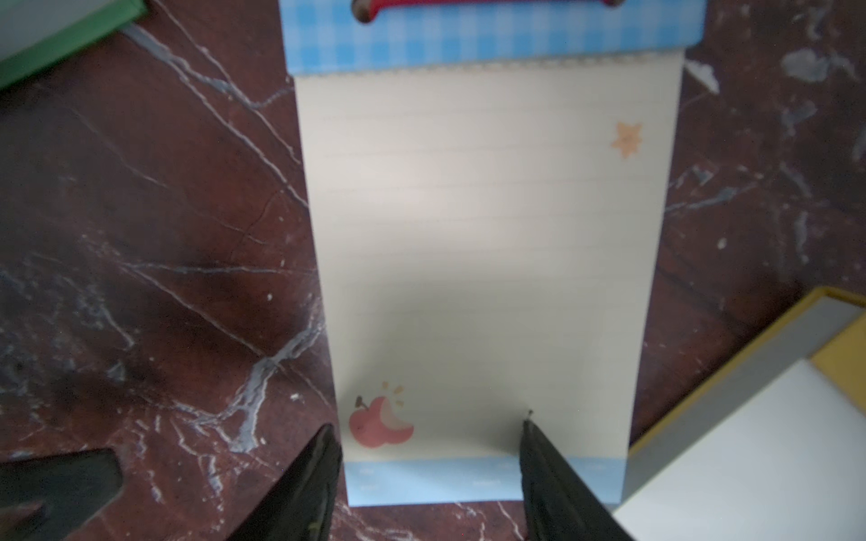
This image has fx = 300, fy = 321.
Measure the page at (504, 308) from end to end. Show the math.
Physical size ≈ 12.5 cm
Opposite edges: (488, 66), (518, 498)
Size in pixels = √((518 − 488)² + (498 − 66)²) = 433 px
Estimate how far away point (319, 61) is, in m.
0.069
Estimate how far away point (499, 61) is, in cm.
7.0
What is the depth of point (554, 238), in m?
0.081
